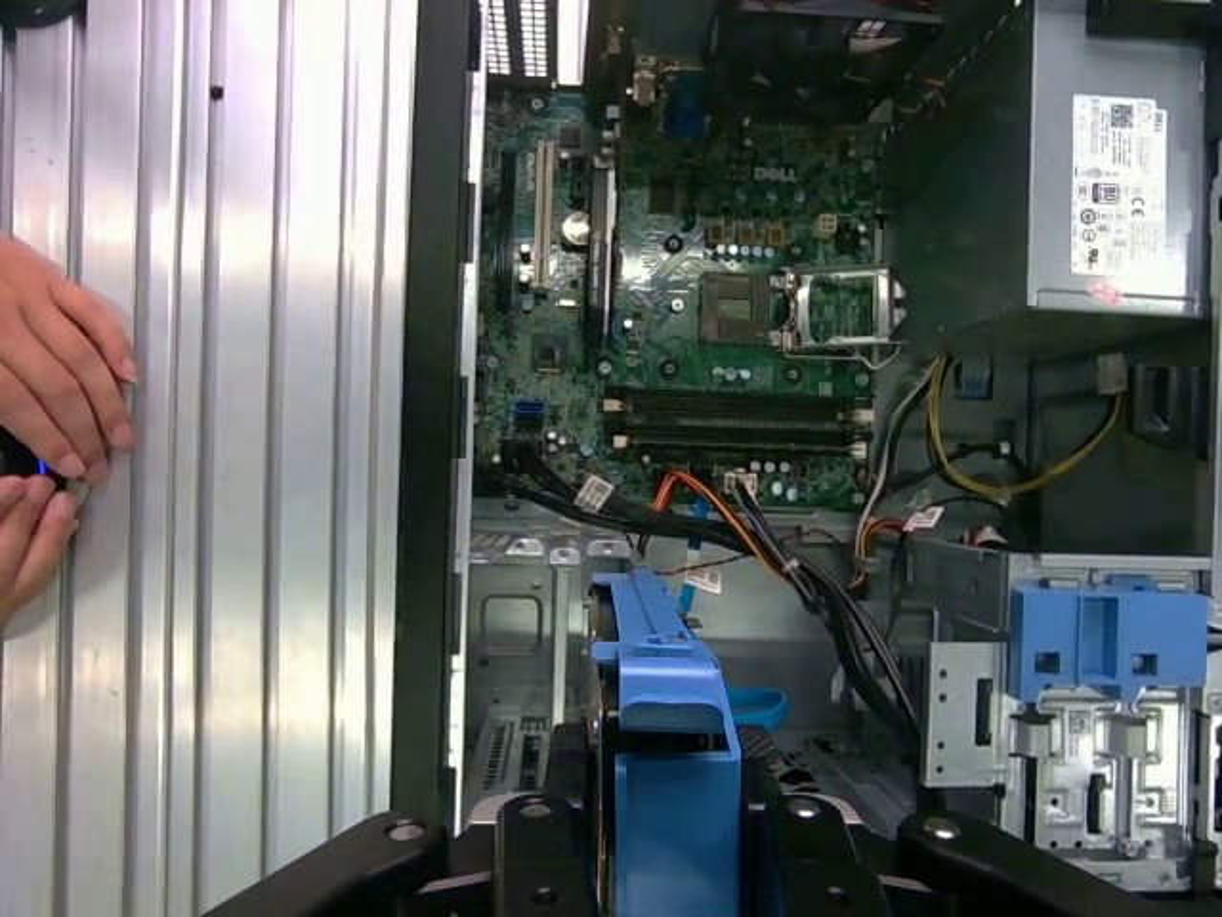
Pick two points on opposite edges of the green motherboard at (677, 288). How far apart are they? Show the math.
True span ≈ 19.8 cm
Opposite edges: (664, 465), (688, 141)
Span in pixels = √((688 − 664)² + (465 − 141)²) = 325 px
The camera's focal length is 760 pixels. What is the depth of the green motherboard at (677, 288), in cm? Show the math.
Depth = focal length × true span ÷ span in pixels = 760 × 19.8 ÷ 325 = 46.3 cm
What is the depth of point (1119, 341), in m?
0.376
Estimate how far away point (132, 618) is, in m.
0.451
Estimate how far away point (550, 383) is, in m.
0.450
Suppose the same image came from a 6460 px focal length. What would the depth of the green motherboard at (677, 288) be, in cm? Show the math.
Depth = focal length × true span ÷ span in pixels = 6460 × 19.8 ÷ 325 = 393.6 cm
